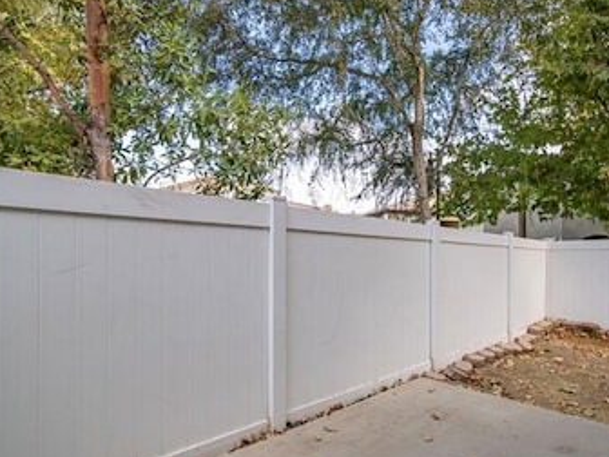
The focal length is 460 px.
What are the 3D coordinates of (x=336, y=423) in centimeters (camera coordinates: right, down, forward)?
(27, 151, 346)

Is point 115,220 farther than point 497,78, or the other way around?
point 497,78

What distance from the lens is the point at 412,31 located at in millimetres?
7737

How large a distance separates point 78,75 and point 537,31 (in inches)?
273

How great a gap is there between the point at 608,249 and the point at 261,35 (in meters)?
6.42

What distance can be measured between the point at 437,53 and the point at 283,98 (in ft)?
10.2

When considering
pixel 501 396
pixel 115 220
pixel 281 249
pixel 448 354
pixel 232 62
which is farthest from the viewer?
pixel 232 62

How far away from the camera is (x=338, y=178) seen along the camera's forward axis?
8.77 metres

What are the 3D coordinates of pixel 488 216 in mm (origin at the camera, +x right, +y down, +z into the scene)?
(3861, -229, 9145)

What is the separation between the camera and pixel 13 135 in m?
3.73

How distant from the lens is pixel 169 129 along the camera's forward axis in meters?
3.79

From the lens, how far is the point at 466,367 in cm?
491

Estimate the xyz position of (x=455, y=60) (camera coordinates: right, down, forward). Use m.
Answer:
(2.89, -3.11, 8.52)

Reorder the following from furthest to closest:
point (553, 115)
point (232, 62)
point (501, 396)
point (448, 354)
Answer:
1. point (553, 115)
2. point (232, 62)
3. point (448, 354)
4. point (501, 396)

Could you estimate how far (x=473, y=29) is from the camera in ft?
25.9

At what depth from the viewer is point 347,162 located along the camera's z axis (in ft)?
28.7

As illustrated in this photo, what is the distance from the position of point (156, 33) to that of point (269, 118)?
101cm

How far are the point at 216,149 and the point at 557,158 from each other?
723 cm

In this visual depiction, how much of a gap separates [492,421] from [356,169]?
608cm

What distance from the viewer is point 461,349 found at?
5290 millimetres

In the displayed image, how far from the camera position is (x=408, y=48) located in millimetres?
7793

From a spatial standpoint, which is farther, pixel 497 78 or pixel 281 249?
pixel 497 78

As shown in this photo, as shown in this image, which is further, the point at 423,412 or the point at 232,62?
the point at 232,62
